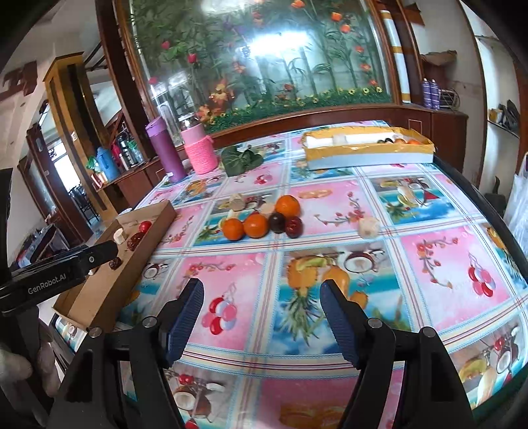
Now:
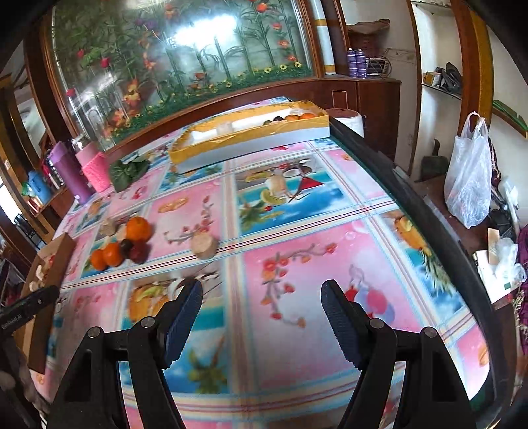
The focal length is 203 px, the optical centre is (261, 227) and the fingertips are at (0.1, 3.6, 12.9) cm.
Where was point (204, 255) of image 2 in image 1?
[371, 235]
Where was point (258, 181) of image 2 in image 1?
[391, 187]
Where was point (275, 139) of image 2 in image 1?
[394, 156]
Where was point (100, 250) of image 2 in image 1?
[237, 220]
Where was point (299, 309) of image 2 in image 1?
[446, 276]
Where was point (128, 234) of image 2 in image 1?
[278, 209]
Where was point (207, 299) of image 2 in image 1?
[379, 269]
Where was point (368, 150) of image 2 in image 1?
[462, 178]
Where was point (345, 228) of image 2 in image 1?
[460, 229]
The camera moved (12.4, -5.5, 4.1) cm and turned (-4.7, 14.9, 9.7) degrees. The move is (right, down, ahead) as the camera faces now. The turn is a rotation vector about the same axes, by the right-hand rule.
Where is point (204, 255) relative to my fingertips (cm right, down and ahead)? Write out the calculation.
Match in image 1: (371, 235)
Lens distortion: too large to triangulate
Depth ≈ 19.3 cm
Right of the camera ≈ -5.5 cm
Down from the camera ≈ 2.8 cm
Offset = (right, down, depth) - fingertips = (-5.5, 2.8, 19.3) - (0.1, 3.6, 12.9) = (-5.6, -0.8, 6.4) cm
Would closing now pinch that exact spot? no
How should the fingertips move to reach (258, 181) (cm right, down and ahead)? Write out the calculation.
Match in image 1: (391, 187)
Lens distortion: too large to triangulate
Depth ≈ 27.3 cm
Right of the camera ≈ -0.3 cm
Down from the camera ≈ -6.4 cm
Offset = (right, down, depth) - fingertips = (-0.3, -6.4, 27.3) - (0.1, 3.6, 12.9) = (-0.4, -10.0, 14.4) cm
Would closing now pinch that exact spot? no
